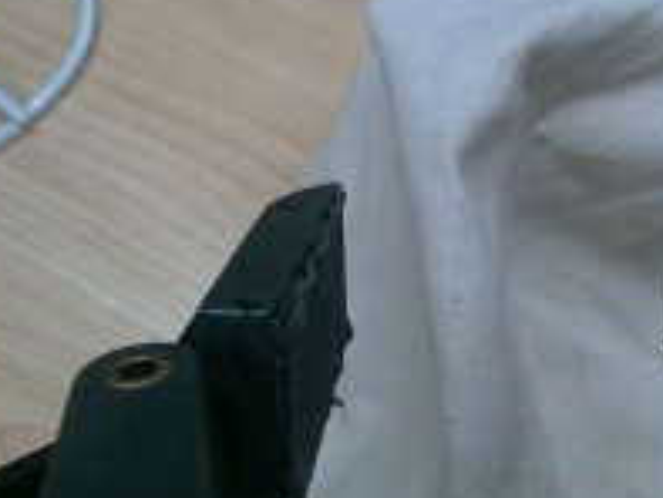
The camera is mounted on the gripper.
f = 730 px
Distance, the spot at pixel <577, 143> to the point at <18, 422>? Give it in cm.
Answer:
18.2cm.
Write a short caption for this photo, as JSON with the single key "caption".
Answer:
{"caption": "A dark gripper beside rumpled off-white fabric on a wood-grain surface"}
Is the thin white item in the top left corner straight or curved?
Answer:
Curved
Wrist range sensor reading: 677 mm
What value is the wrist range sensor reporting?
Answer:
The wrist range sensor is reporting 677 mm.
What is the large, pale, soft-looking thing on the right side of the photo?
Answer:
It is a piece of off-white cloth.
